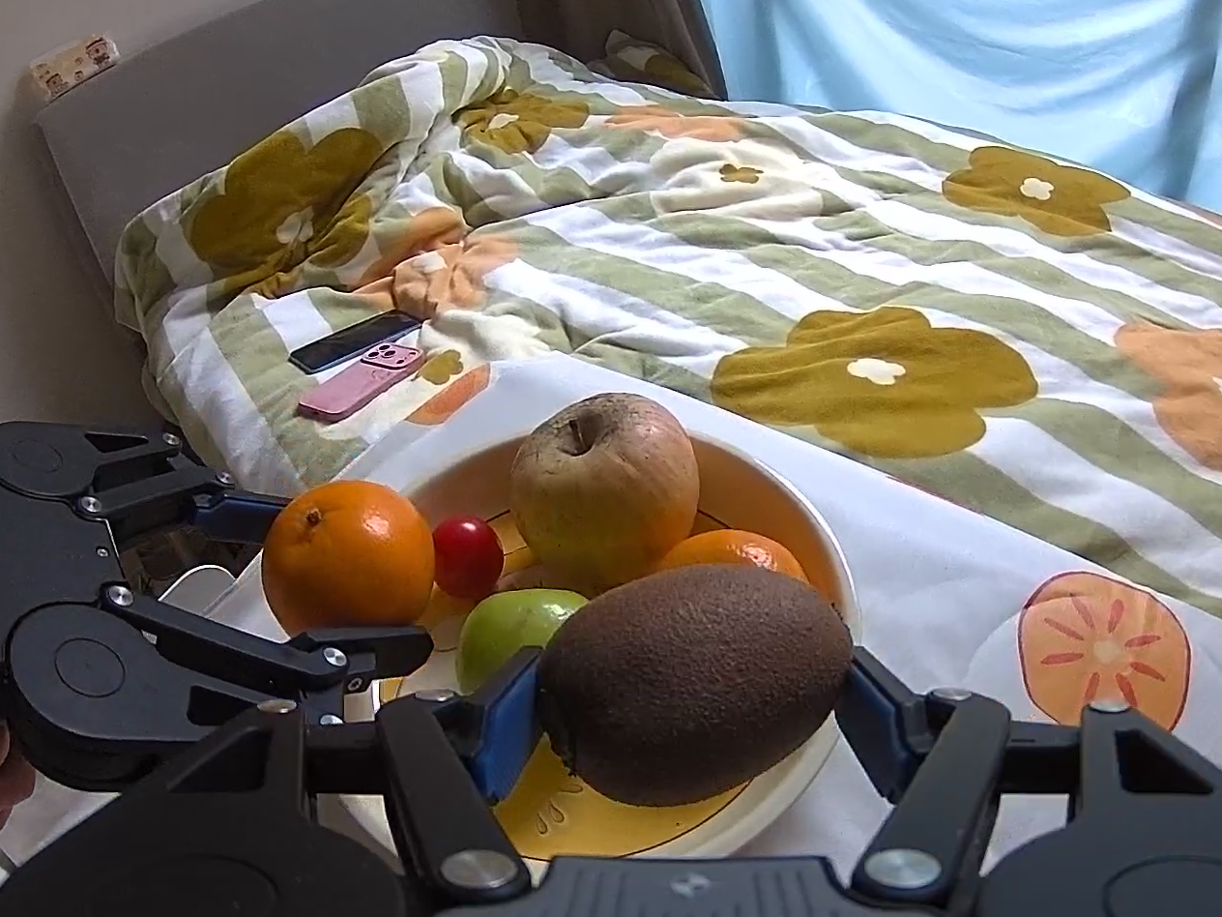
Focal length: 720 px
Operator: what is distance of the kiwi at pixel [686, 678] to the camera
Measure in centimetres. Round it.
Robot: 12 cm
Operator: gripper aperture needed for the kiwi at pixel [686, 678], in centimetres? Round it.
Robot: 6 cm
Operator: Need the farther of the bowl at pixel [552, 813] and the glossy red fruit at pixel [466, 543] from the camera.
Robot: the glossy red fruit
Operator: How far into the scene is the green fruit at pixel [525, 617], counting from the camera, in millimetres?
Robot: 218 mm
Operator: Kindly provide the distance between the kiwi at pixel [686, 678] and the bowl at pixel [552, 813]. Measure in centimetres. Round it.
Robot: 14 cm
